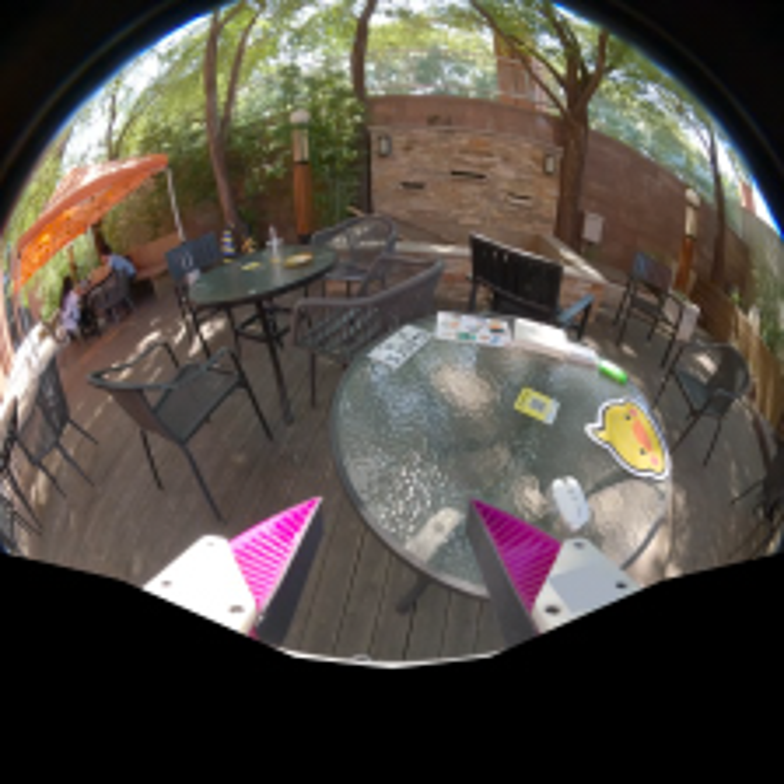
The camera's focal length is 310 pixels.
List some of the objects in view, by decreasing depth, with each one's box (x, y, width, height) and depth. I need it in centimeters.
- wooden lamp post: [290, 108, 25, 134]; 270.3 cm
- black metal chair: [312, 214, 84, 84]; 221.2 cm
- black metal chair: [164, 231, 102, 126]; 182.4 cm
- black metal chair: [469, 234, 126, 106]; 118.8 cm
- black metal chair: [88, 343, 185, 179]; 99.5 cm
- black metal chair: [294, 256, 150, 150]; 94.9 cm
- sticker sheet: [434, 312, 77, 34]; 79.6 cm
- sticker sheet: [368, 326, 62, 42]; 73.4 cm
- green marker: [598, 360, 28, 25]; 65.2 cm
- yellow card: [514, 388, 46, 36]; 59.2 cm
- yellow duck mouse pad: [584, 399, 84, 81]; 52.0 cm

